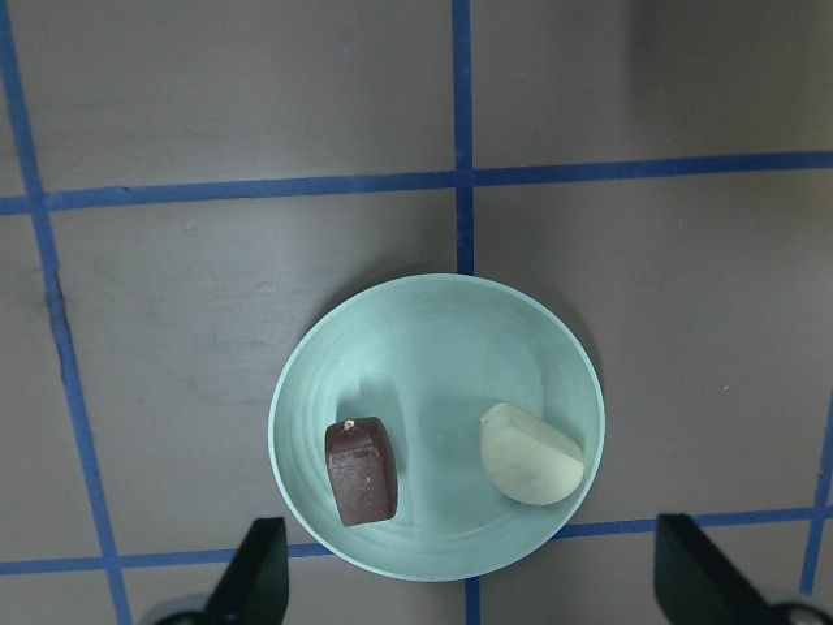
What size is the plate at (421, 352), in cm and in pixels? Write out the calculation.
True size ≈ 19.6 cm
Opposite edges: (268, 427), (603, 427)
Size in the image = 603 − 268 = 335 px
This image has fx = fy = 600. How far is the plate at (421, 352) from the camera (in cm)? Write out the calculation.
Depth = focal length × true size ÷ size in the image = 600 × 19.6 ÷ 335 = 35.1 cm
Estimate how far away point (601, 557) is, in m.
0.414
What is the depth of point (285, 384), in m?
0.342
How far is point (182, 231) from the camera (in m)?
0.343
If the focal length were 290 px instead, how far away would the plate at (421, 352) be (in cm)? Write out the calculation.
Depth = focal length × true size ÷ size in the image = 290 × 19.6 ÷ 335 = 17.0 cm
